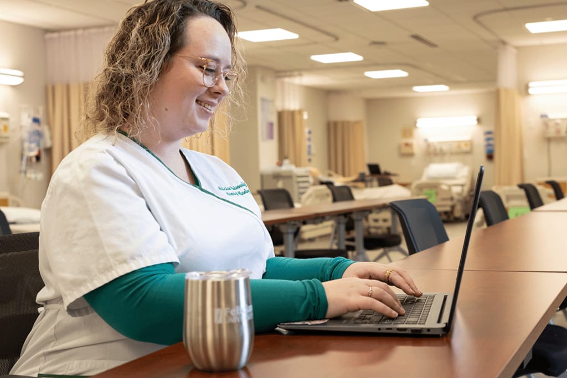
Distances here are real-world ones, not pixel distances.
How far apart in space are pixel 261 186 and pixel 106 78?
9.97m

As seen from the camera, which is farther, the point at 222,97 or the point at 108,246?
the point at 222,97

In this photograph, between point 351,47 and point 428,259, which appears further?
point 351,47

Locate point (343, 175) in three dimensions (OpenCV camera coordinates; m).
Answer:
(1.34, -0.31, 15.21)

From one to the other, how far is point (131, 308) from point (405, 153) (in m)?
15.6

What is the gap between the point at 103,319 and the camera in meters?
1.20

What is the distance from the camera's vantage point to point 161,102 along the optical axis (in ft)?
4.47

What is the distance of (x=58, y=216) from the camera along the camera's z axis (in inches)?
46.7

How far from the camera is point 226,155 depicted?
8.73m

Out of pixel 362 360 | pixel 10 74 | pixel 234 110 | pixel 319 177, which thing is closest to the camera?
pixel 362 360

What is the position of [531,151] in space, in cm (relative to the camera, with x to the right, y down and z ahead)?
(371, -56, 1019)

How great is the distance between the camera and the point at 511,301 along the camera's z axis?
1395mm

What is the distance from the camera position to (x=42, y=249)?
1280mm

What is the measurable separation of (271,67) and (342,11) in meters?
4.25

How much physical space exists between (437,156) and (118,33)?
15201 mm

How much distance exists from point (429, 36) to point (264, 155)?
3.70 meters

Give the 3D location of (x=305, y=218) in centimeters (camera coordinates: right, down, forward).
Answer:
(16, 22, 502)

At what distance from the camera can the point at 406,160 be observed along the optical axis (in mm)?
16406

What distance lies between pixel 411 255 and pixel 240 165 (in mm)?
9343

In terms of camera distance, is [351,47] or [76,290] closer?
[76,290]

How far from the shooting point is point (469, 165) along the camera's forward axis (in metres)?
15.6

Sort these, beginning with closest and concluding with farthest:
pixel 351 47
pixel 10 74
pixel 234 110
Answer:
pixel 234 110 → pixel 10 74 → pixel 351 47

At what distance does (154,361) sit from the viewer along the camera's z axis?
1026 millimetres
